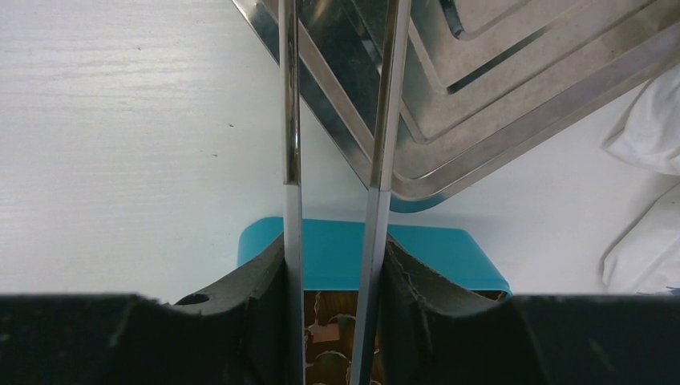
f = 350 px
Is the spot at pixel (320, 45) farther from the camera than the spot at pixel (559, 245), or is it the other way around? the spot at pixel (559, 245)
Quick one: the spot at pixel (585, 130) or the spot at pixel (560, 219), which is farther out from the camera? the spot at pixel (560, 219)
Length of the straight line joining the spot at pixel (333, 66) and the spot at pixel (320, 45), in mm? around 12 mm
